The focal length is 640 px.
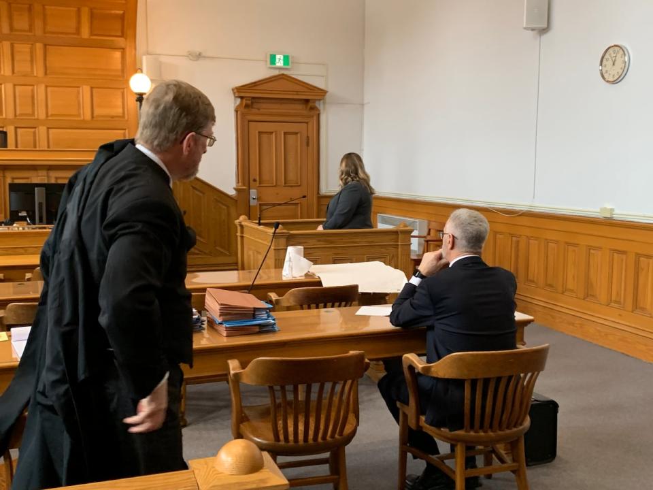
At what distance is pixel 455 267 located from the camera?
268cm

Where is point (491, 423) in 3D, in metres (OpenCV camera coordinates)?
(0.66, 0.71, 2.57)

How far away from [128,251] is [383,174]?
8.42 m

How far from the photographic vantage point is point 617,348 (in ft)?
17.4

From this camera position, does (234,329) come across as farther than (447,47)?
No

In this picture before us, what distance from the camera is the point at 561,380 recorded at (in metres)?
4.59

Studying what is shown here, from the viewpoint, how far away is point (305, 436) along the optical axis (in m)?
2.41

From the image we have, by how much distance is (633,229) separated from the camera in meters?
5.17

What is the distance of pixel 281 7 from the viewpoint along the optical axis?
32.2ft

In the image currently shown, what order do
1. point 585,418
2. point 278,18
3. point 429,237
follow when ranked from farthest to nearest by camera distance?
point 278,18
point 429,237
point 585,418

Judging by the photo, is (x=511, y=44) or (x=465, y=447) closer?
(x=465, y=447)

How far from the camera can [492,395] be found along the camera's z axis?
8.11 feet

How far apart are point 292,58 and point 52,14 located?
349cm

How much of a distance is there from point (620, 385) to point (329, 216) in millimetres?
2712

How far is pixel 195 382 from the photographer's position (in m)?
3.93

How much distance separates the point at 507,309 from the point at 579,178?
11.8 ft

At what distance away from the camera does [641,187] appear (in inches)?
203

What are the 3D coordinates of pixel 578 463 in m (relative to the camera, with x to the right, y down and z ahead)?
(1.28, 1.11, 3.27)

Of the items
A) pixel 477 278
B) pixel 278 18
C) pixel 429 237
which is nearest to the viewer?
pixel 477 278

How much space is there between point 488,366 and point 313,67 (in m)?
8.38

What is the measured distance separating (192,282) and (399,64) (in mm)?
6129

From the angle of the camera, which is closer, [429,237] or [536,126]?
[536,126]

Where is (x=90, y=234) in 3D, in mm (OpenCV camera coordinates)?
(-607, -27, 1656)
